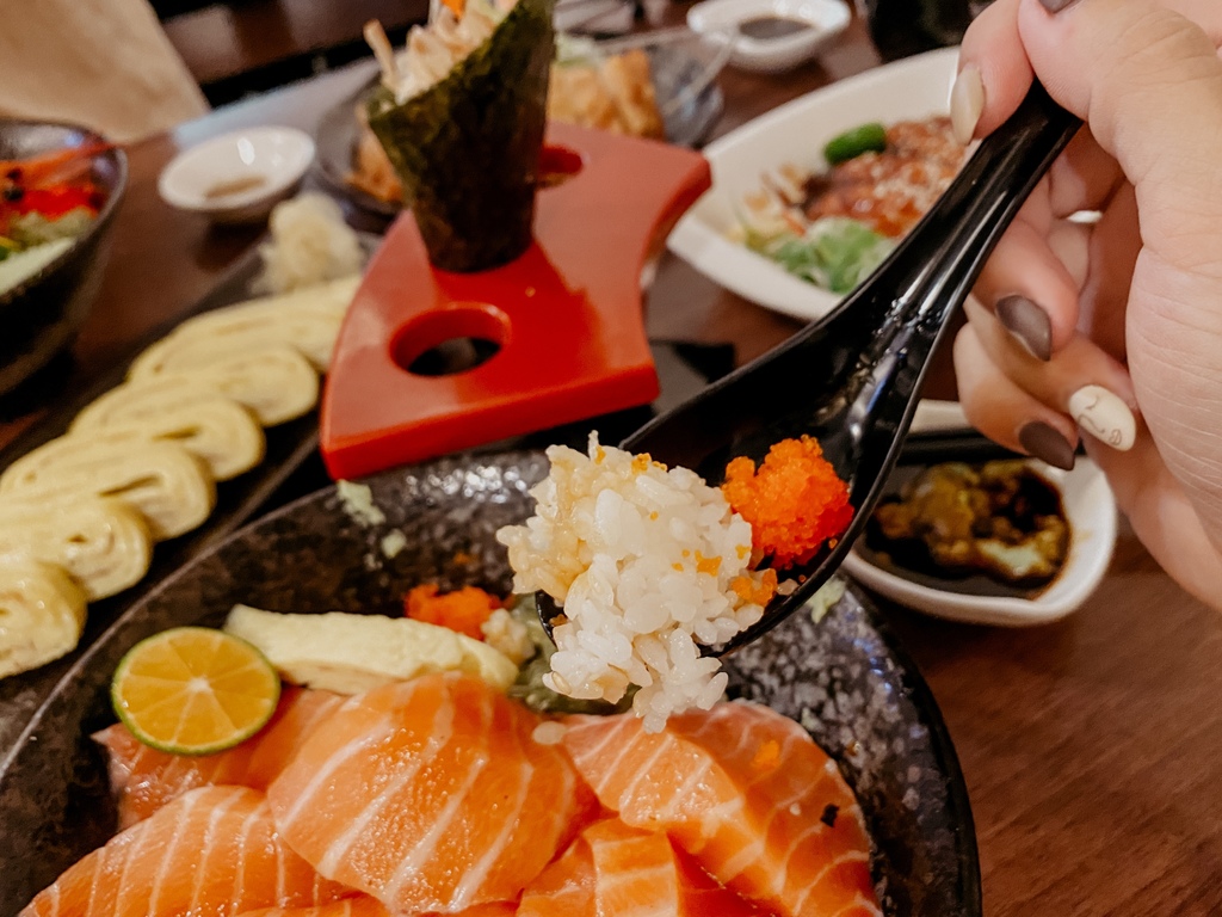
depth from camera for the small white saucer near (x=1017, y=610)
About 30.6cm.
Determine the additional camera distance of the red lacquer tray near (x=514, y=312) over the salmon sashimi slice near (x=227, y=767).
About 7.2cm.
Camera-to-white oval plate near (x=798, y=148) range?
About 54.5cm.
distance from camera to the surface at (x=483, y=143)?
About 37.4cm.
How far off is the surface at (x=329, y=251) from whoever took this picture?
About 49.9cm.
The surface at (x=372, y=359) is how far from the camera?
About 38.6cm.
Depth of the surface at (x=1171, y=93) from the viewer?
About 26.4cm.
